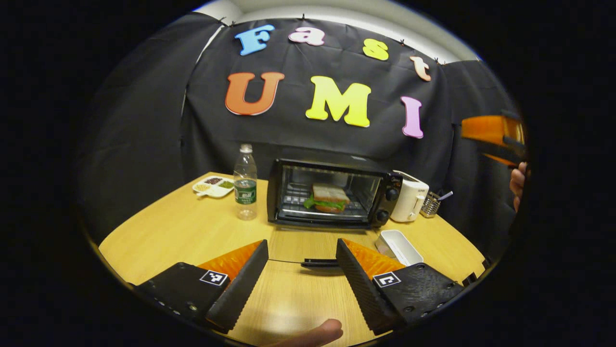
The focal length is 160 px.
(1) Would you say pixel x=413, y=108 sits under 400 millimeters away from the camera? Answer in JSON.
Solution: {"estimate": false}
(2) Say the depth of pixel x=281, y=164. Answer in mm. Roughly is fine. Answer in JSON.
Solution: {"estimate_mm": 313}
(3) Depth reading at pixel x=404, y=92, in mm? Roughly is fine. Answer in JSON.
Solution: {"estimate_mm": 644}
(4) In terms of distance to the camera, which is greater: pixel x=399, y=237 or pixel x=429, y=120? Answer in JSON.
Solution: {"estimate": "pixel x=429, y=120"}
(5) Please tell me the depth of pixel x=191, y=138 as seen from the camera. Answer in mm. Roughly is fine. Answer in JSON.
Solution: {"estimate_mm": 639}
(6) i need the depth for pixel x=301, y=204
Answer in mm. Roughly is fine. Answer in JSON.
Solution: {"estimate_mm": 407}
